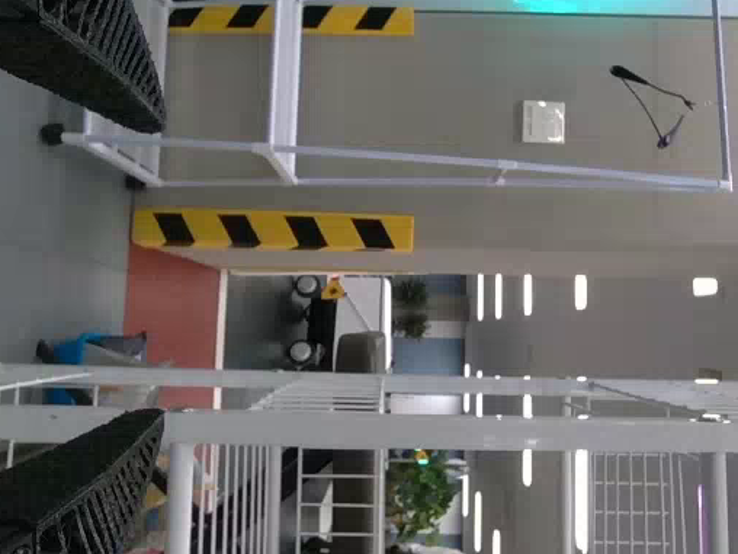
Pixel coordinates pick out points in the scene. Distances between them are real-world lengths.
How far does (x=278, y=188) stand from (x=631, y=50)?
3.580 feet

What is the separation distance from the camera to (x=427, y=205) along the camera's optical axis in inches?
62.37

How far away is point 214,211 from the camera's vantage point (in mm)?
1624

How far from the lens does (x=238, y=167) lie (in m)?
1.634

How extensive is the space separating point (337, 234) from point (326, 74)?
1.554 ft

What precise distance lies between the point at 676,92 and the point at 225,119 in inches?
50.90

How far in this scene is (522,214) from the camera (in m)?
1.563

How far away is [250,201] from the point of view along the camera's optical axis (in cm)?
162.7

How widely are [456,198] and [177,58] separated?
0.917m

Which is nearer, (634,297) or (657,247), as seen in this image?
(657,247)

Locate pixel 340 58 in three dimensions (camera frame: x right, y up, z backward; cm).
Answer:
(-8.2, 63.5, -165.4)

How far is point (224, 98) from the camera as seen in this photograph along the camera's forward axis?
65.51 inches

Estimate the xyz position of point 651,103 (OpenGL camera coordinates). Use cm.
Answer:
(80.3, 49.2, -157.9)

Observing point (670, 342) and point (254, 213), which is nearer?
point (254, 213)

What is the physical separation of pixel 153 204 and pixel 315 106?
1.778 ft

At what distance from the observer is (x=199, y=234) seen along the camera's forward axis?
1624 mm

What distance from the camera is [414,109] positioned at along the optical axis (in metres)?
1.616

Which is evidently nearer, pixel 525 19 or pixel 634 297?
pixel 525 19

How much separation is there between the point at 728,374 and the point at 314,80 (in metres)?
2.319

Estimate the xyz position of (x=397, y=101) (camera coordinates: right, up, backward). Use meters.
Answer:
(0.082, 0.504, -1.625)

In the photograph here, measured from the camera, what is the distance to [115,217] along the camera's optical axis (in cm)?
156.3
